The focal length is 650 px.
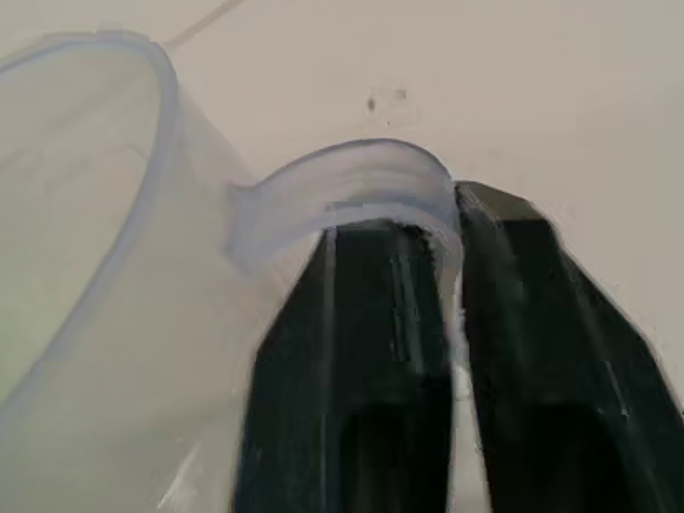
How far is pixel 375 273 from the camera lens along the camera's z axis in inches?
2.74

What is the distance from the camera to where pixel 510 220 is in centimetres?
7.6

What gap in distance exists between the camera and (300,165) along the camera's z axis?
96 millimetres

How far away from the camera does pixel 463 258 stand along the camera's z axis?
7.9cm

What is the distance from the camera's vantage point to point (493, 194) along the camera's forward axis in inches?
3.35

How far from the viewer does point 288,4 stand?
0.877 feet

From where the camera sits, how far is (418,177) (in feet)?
0.289

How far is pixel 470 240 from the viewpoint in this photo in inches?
3.05
